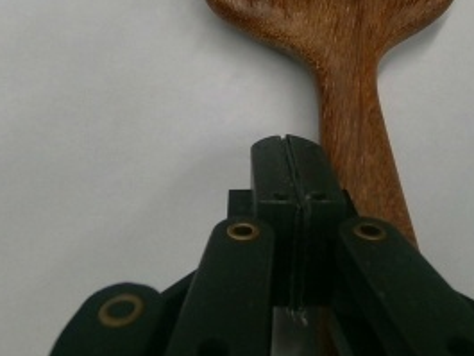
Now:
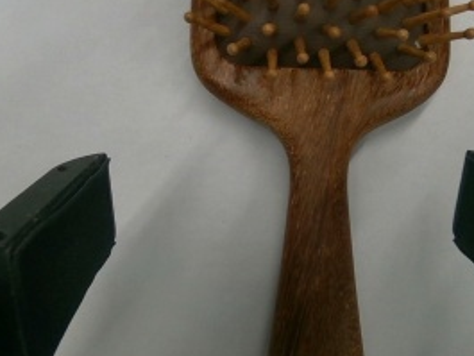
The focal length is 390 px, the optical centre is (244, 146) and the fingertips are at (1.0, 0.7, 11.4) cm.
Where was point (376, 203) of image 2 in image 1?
[406, 123]
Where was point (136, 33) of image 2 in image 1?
out of view
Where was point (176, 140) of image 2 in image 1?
[189, 80]
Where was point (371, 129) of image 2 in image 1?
[394, 43]
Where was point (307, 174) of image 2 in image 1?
[337, 84]
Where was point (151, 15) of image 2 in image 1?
out of view
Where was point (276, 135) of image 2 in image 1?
[297, 55]
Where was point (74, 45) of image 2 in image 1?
out of view
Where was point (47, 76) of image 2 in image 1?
[43, 29]
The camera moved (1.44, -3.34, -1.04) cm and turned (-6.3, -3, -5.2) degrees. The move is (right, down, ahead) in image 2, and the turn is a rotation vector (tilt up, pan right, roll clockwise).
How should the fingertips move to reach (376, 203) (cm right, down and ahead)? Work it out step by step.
Match in image 1: (406, 123)
Lens distortion: small
Without the rotation = (406, 123) rotated by (6.3, 3, 5.2) degrees = (436, 95)
Shift in y = 95 - 203 = -108 px
Pixels from centre = 95 - 146 = -51 px
Depth = (focal length · move down - pixels from centre · move ahead) / shift = (390 · (-3.34) - (-51) · (-1.04)) / (-108) = (-1302.6 - 53.04) / (-108) = -1355.64 / (-108) = 12.6 cm
Right of the camera = (x - centre x) · depth / focal length = (376 - 244) · 12.6 / 390 = 4.3 cm
Down from the camera = (y - centre y) · depth / focal length = (203 - 146) · 12.6 / 390 = 1.8 cm
From the fingertips = (right, down, depth) - fingertips = (4.3, 1.8, 12.6) - (1.0, 0.7, 11.4) = (3.3, 1.1, 1.2) cm
Between the fingers? maybe
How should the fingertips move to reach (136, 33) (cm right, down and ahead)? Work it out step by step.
Match in image 1: out of view, so can't triangulate
Depth by eye ≈ 13.8 cm
Right of the camera = (x - centre x) · depth / focal length = (136 - 244) · 13.8 / 390 = -3.8 cm
Down from the camera = (y - centre y) · depth / focal length = (33 - 146) · 13.8 / 390 = -4.0 cm
From the fingertips = (right, down, depth) - fingertips = (-3.8, -4.0, 13.8) - (1.0, 0.7, 11.4) = (-4.8, -4.7, 2.4) cm
Between the fingers? no
